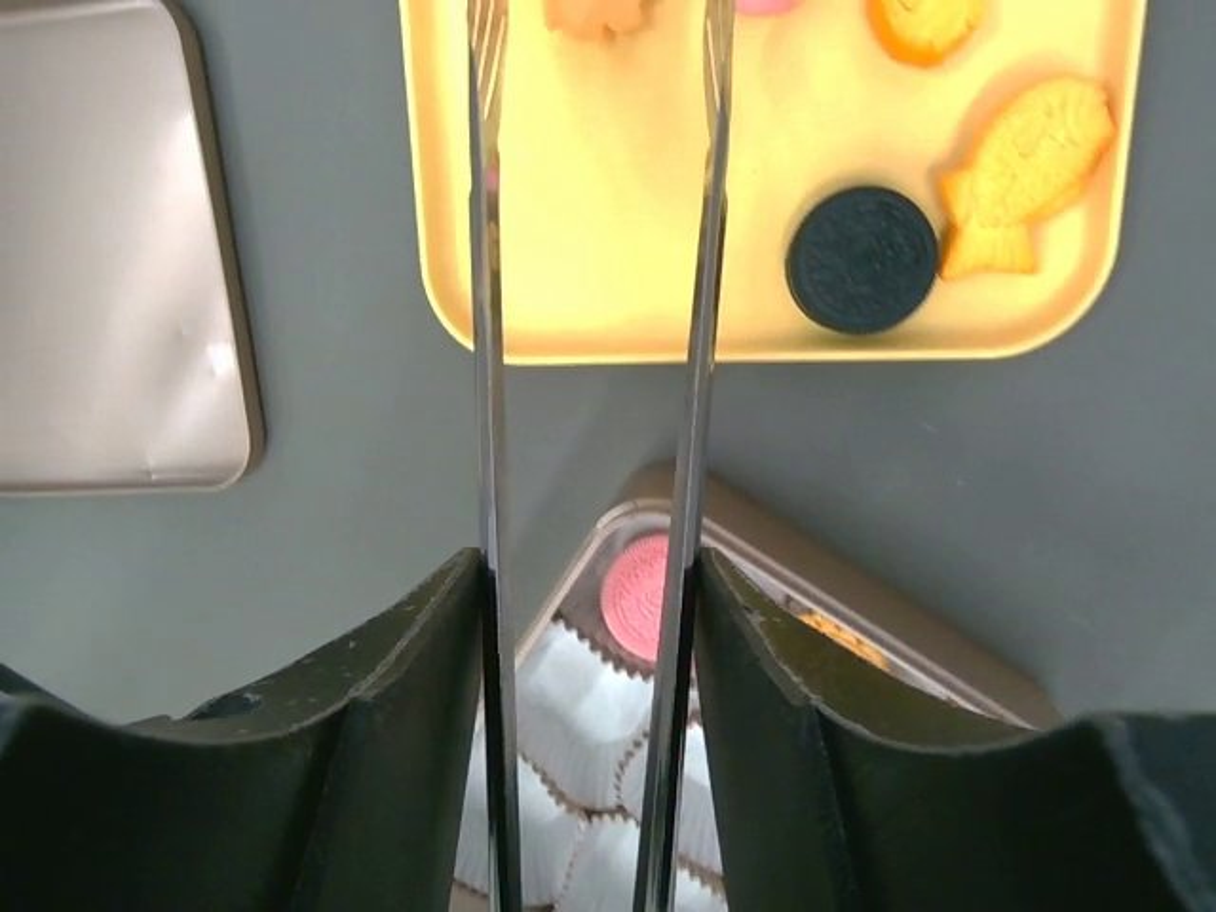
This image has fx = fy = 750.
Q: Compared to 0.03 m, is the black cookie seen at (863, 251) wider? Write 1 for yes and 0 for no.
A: 1
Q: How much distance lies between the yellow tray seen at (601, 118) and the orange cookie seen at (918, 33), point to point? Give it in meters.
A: 0.099 m
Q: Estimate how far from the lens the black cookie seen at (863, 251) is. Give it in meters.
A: 0.232 m
